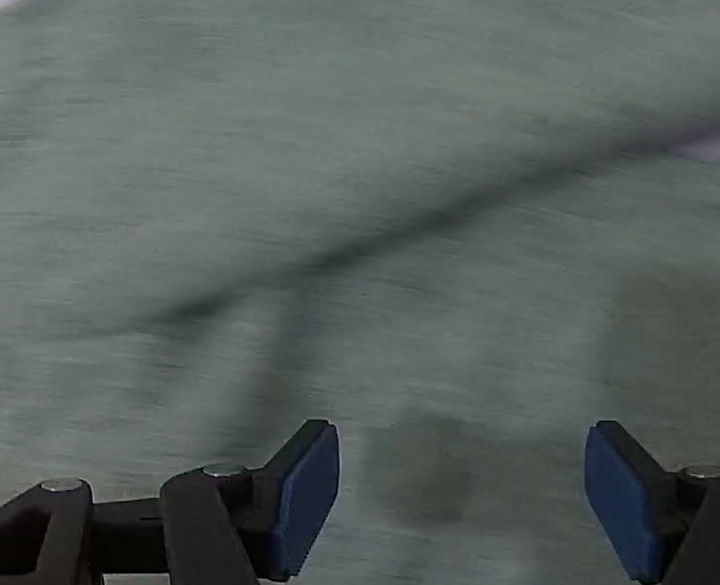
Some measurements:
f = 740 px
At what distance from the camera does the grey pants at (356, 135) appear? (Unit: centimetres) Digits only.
19.9
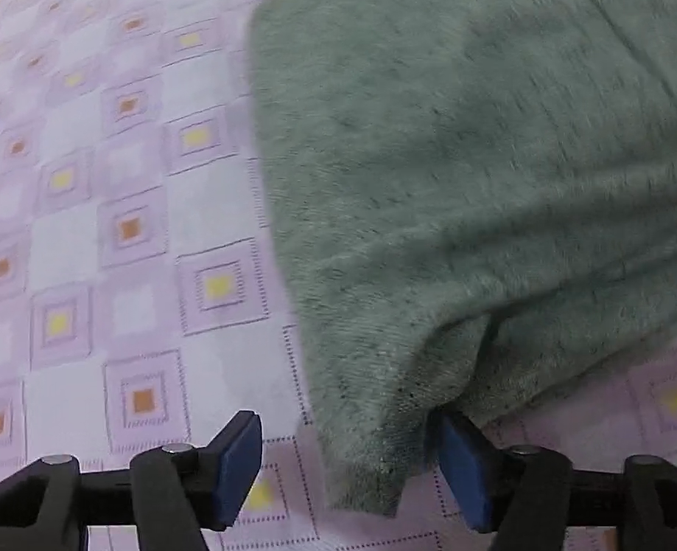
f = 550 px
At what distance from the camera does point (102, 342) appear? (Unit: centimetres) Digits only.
20.1
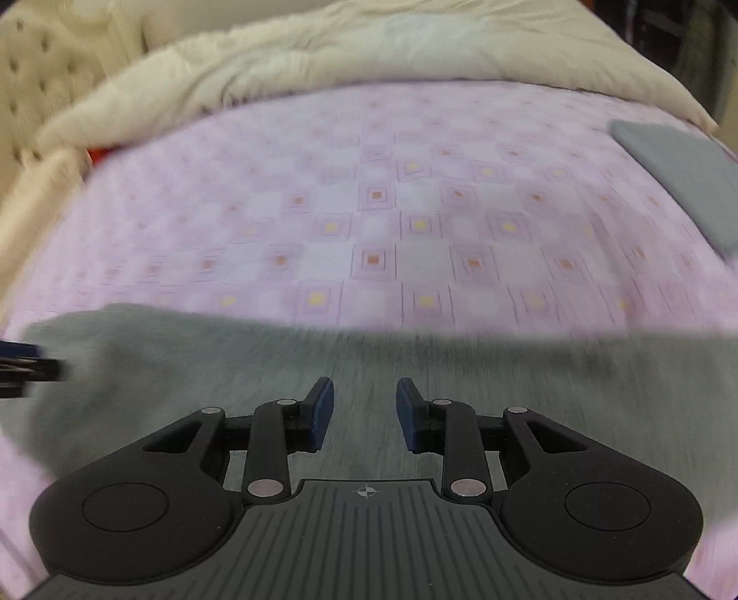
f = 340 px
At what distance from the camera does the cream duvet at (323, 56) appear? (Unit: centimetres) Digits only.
50.0
